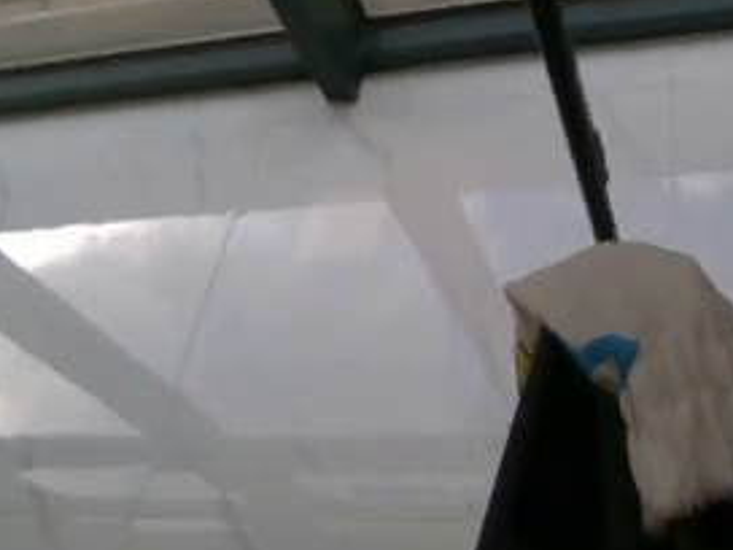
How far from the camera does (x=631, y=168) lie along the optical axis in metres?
1.474

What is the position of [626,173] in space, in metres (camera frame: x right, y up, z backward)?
(0.449, 0.176, -1.466)

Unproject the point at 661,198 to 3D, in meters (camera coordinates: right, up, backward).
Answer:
(0.498, 0.132, -1.422)

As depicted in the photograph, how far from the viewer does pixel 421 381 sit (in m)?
1.405

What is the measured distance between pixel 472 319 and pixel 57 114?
1.192 m

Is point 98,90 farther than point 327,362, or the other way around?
point 98,90

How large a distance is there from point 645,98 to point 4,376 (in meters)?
1.278

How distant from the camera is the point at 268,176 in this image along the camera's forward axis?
5.891 feet

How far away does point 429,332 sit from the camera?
1.452 metres

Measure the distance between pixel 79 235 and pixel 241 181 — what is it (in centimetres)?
35.2

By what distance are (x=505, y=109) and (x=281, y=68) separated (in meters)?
0.493

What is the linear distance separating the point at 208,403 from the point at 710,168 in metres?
0.934

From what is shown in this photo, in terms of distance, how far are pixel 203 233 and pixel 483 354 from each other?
657 millimetres

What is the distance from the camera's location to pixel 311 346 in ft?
5.025

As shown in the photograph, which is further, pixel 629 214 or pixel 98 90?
pixel 98 90

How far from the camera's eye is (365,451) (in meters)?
1.375

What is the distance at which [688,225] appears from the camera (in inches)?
54.05

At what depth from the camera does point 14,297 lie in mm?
1872

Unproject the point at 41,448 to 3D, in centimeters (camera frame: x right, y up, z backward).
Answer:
(-53.5, -29.7, -161.1)

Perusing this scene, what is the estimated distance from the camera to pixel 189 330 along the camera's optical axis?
1.656m
